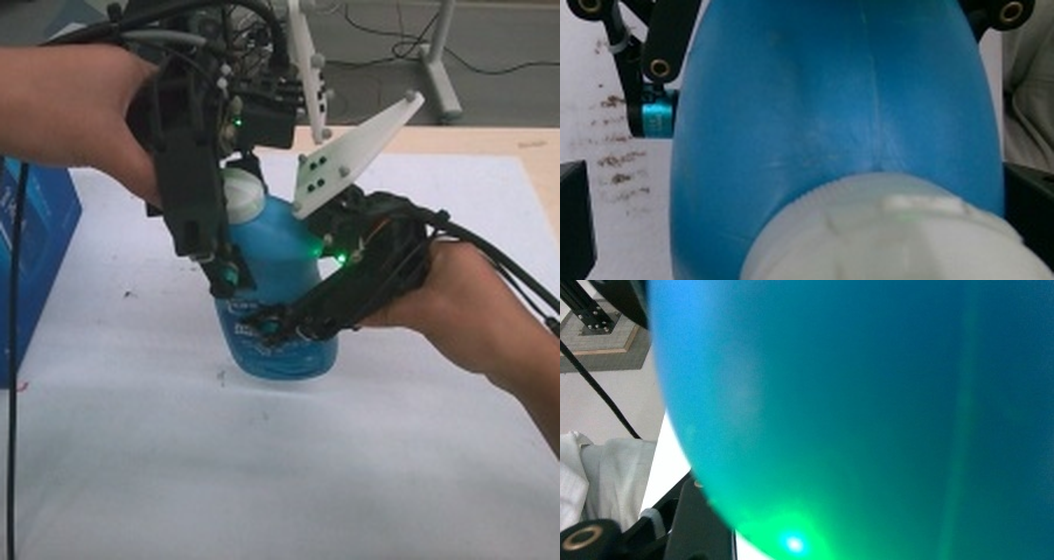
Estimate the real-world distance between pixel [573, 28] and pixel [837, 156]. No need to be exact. around 24 centimeters
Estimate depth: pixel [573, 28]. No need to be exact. around 25 centimeters
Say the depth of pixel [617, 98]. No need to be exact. around 25 centimeters
